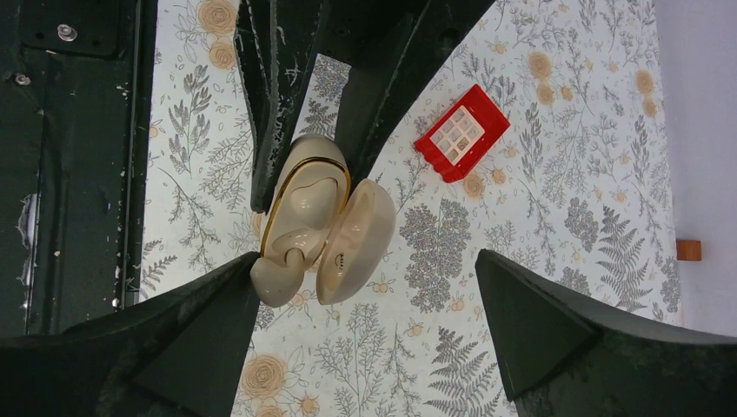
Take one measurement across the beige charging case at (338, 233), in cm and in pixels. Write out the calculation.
Actual span ≈ 4.2 cm
Opposite edges: (270, 213), (385, 247)
Apparent span = √((385 − 270)² + (247 − 213)²) = 120 px
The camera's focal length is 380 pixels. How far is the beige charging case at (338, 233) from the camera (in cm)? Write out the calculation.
Distance from the camera = focal length × actual span / apparent span = 380 × 4.2 / 120 = 13.3 cm
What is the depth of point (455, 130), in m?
0.451
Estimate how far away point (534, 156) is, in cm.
48.8
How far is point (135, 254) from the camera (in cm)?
33.2
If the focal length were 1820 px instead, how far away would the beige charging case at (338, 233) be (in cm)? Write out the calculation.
Distance from the camera = focal length × actual span / apparent span = 1820 × 4.2 / 120 = 63.7 cm
